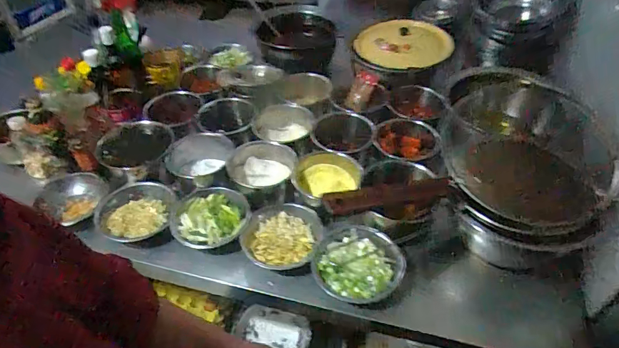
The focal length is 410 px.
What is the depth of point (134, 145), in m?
0.998
